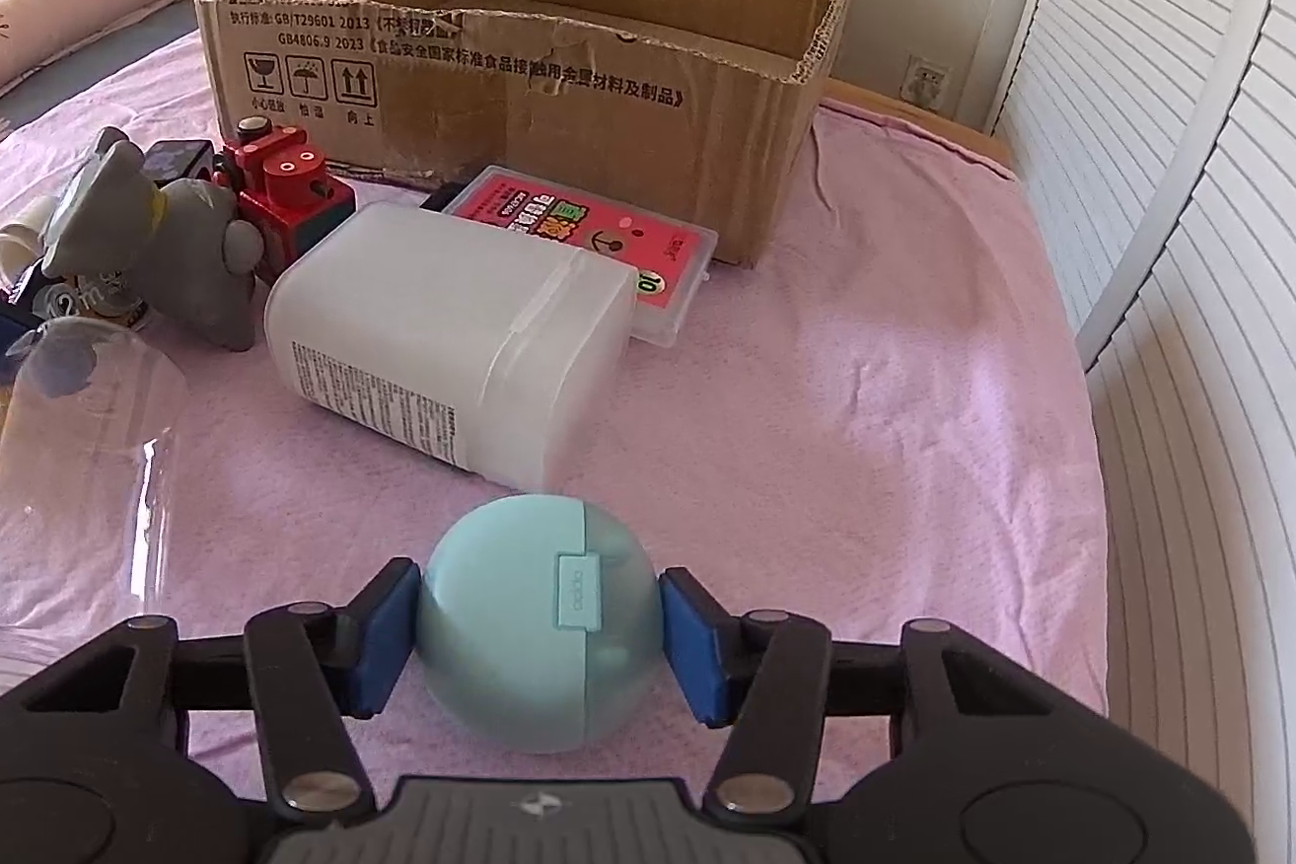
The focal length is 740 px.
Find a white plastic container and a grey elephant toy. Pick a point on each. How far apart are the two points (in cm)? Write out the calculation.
White plastic container: at (464, 340), depth: about 16.9 cm
Grey elephant toy: at (179, 247), depth: about 19.4 cm
Gap in the image plane: about 9.4 cm
Depth gap = 19.4 - 16.9 = 2.5 cm
Total distance = sqrt(gap in the image plane^2 + depth gap^2) = sqrt(9.4^2 + 2.5^2) = 9.7 cm
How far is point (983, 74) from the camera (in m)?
1.041
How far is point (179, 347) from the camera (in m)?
0.220
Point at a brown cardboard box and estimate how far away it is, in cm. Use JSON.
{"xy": [639, 68], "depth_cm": 21.5}
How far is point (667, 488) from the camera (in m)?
0.192
